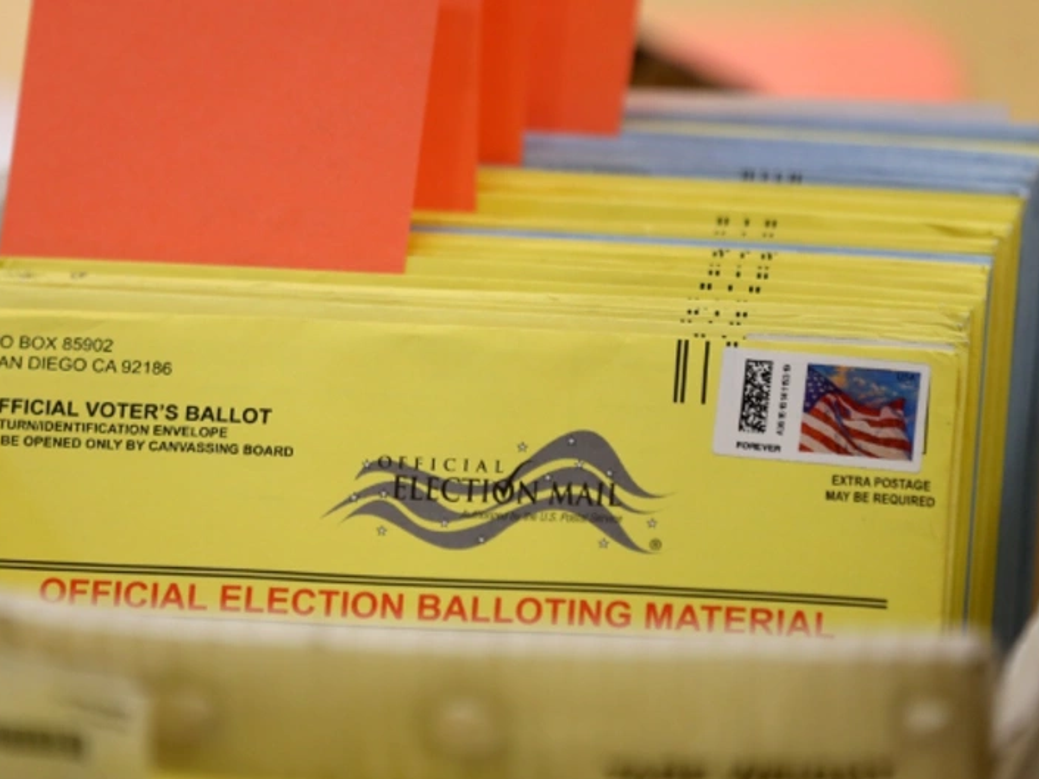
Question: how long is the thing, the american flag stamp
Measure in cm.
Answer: 4.9

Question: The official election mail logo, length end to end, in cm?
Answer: 7.8

